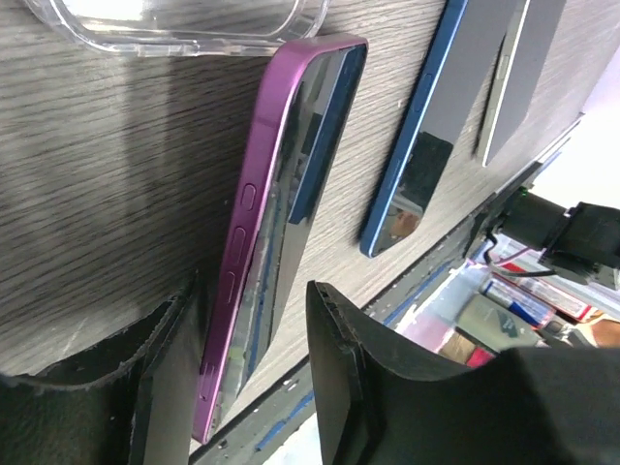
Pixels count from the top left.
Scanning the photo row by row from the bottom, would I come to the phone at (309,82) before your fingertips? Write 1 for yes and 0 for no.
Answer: 0.
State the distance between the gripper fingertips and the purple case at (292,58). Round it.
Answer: 8cm.
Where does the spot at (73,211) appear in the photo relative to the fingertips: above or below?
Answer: Above.
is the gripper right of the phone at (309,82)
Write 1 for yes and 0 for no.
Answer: 0
